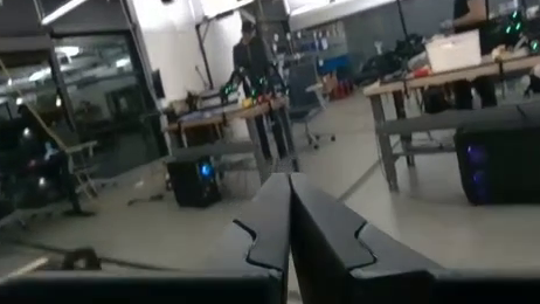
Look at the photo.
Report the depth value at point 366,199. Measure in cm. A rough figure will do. About 294 cm
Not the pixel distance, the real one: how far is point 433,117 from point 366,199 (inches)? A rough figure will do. About 30 in
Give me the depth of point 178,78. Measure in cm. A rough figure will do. About 442 cm
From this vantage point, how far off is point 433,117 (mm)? About 2738 mm
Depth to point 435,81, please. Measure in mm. About 2553 mm
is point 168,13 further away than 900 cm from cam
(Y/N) N
